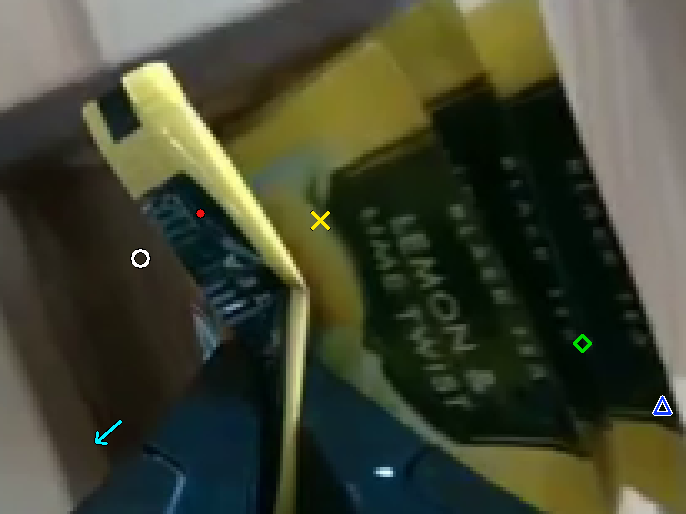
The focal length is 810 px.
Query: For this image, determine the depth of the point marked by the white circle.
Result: 16.6 centimetres.
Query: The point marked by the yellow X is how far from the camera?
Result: 10.5 centimetres.
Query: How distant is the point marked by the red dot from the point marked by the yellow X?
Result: 1.8 centimetres.
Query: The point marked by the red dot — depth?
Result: 9.3 centimetres.
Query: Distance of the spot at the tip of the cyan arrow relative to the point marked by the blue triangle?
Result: 11.1 centimetres.
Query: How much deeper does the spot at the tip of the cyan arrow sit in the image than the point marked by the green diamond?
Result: 6.3 centimetres.
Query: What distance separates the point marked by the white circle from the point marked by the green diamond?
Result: 9.5 centimetres.
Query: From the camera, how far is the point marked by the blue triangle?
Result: 10.3 centimetres.
